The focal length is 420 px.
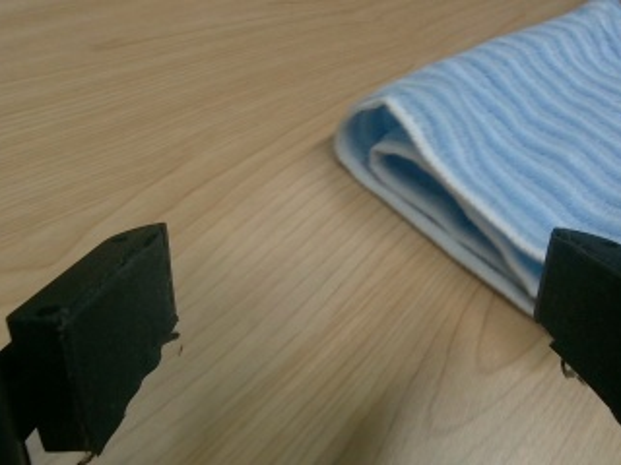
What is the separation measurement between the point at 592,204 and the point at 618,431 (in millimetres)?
94

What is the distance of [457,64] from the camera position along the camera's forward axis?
0.20 m

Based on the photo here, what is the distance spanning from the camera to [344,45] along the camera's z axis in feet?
0.84

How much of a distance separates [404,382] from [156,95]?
163 millimetres

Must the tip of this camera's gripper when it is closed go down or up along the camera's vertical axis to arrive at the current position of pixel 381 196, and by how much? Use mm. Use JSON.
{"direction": "up", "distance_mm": 23}

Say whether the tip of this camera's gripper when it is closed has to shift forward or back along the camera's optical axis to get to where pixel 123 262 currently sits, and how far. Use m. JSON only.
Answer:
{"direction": "back", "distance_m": 0.037}

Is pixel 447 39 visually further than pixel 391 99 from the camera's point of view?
Yes

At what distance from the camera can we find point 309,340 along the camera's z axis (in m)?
0.13

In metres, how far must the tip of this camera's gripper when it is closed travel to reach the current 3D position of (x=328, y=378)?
0.04

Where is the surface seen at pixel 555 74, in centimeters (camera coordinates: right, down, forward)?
(14.1, -9.1, 23.8)

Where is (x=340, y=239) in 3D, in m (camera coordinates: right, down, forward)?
(0.012, 0.003, 0.161)

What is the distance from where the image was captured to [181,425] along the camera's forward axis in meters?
0.11

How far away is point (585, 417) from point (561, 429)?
0.035ft

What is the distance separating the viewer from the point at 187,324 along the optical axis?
0.13m

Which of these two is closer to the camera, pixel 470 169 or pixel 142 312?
pixel 142 312

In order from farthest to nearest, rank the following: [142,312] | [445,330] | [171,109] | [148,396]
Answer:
[171,109]
[445,330]
[148,396]
[142,312]

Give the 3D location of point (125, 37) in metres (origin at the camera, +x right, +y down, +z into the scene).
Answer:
(-0.097, -0.103, 0.222)

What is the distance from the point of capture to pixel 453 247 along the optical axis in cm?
16.4

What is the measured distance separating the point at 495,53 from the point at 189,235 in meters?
0.19

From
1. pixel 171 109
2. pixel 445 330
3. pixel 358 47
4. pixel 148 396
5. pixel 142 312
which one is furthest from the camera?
pixel 358 47

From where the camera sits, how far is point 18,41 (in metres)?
0.20

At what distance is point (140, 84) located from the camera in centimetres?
20.0

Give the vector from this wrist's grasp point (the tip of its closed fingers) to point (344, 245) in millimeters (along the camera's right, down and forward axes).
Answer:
(2, -3, 46)

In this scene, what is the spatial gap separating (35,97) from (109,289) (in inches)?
6.14

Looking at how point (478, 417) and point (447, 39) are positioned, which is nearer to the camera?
point (478, 417)

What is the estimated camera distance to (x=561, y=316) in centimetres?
8.5

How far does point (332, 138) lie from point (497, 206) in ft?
0.26
